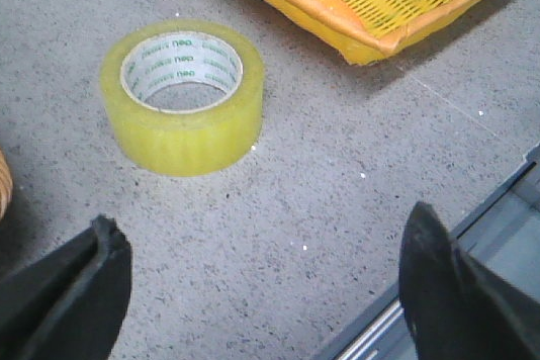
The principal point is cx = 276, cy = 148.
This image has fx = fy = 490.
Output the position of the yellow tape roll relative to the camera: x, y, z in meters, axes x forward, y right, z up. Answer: (0.375, -0.074, 0.073)
